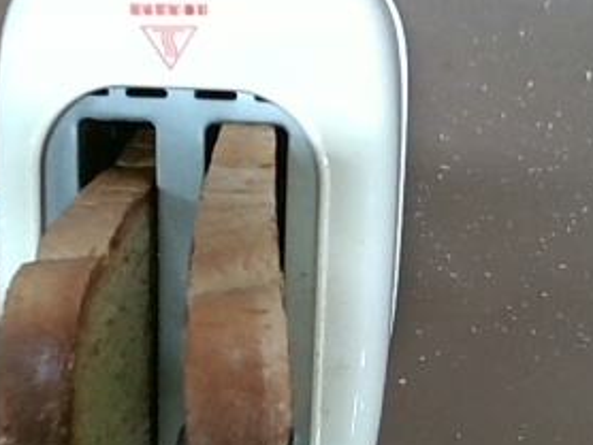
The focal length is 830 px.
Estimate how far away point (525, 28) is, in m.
0.39
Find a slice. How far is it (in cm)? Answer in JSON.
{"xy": [239, 390], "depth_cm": 13.5}
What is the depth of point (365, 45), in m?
0.25
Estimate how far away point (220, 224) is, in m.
0.17
